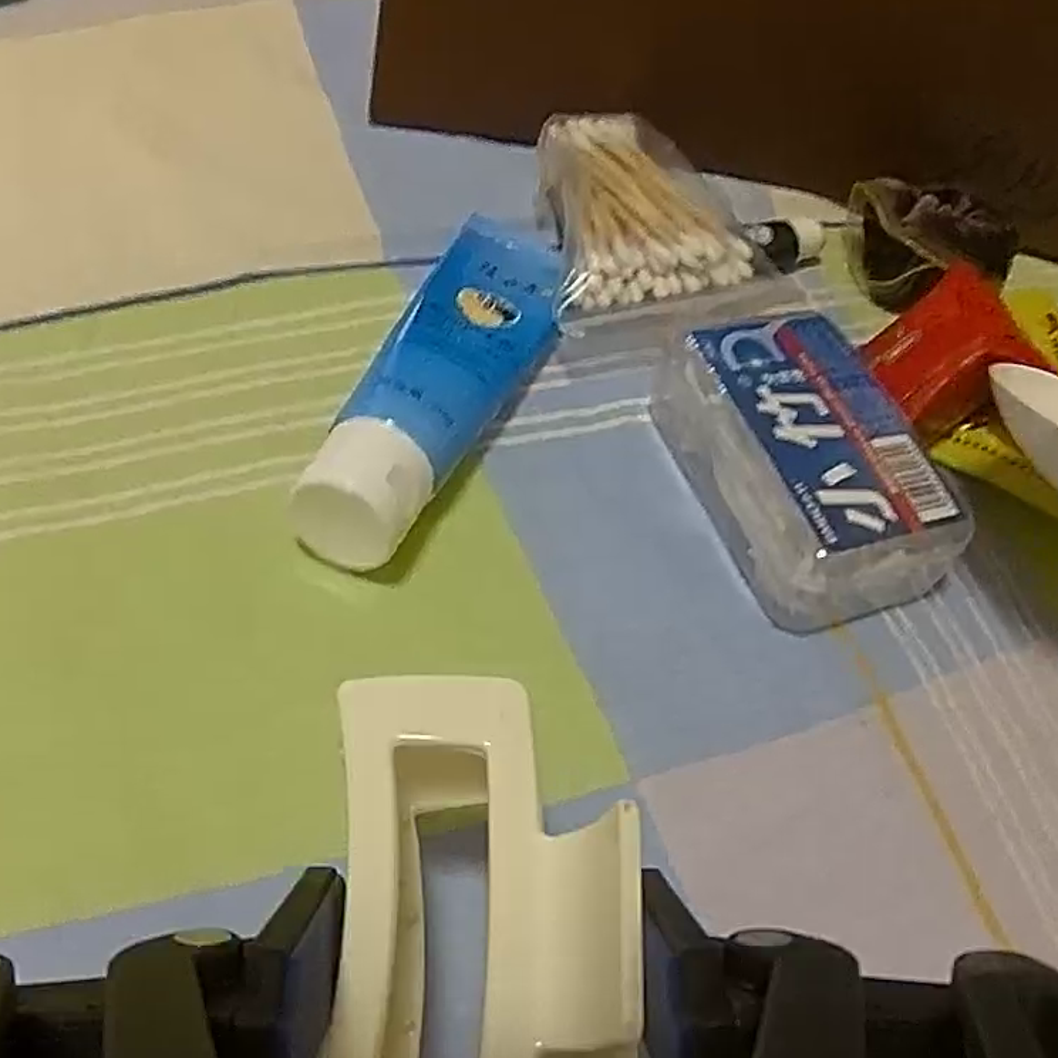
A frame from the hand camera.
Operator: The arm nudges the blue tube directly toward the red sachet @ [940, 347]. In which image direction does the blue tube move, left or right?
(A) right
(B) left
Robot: (A)
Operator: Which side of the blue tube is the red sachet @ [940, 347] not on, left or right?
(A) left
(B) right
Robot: (A)
